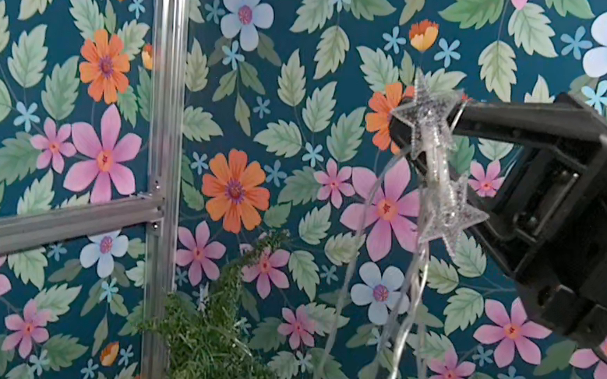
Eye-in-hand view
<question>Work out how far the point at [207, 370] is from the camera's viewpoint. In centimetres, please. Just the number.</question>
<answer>44.3</answer>
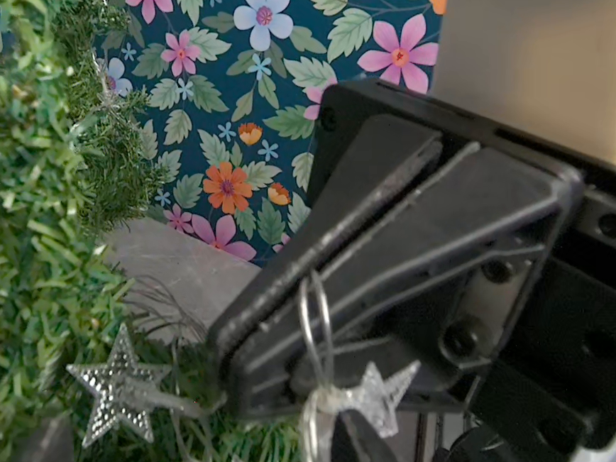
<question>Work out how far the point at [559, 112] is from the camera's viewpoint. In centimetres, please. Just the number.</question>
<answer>13.1</answer>
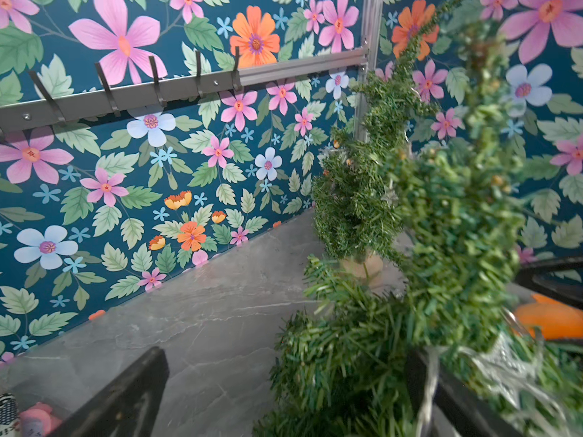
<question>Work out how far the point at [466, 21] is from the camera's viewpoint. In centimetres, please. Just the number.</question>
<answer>52.4</answer>
